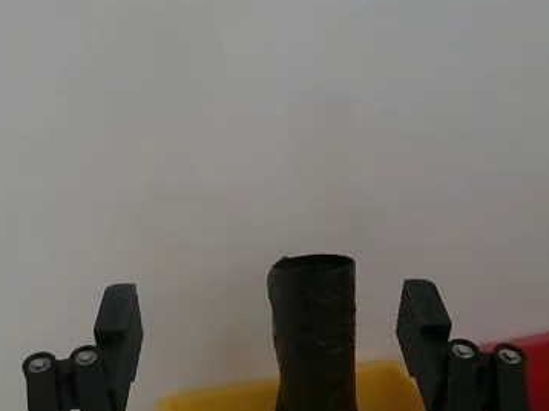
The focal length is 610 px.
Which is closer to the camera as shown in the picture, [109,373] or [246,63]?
[109,373]

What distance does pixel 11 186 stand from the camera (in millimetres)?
352

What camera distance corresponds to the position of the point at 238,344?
414 millimetres

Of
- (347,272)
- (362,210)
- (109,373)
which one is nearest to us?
(109,373)

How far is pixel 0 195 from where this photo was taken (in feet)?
1.150

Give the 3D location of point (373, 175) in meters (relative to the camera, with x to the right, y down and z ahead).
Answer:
(0.068, -0.020, 0.425)

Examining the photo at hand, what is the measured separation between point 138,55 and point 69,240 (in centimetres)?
11.9

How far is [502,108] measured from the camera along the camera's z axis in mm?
455

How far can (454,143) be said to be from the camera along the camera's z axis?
0.444 m

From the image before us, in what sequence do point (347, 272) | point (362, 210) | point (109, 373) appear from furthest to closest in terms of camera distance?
point (362, 210), point (347, 272), point (109, 373)

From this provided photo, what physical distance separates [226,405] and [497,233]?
0.791ft

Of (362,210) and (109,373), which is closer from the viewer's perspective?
(109,373)

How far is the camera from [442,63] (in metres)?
0.434

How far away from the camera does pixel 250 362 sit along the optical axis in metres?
0.421

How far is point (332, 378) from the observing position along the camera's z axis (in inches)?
13.50

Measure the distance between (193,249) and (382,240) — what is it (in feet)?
0.444

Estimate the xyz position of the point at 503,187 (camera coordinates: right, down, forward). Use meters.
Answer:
(0.172, -0.013, 0.463)

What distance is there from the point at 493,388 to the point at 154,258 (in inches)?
10.69

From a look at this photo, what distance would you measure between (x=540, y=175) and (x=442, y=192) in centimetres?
8.9

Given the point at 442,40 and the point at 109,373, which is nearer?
the point at 109,373

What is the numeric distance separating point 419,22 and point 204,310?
24.4cm

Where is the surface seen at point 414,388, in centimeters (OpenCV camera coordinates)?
(9.7, 12.7, 41.3)

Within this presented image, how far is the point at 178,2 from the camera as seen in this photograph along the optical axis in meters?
0.370
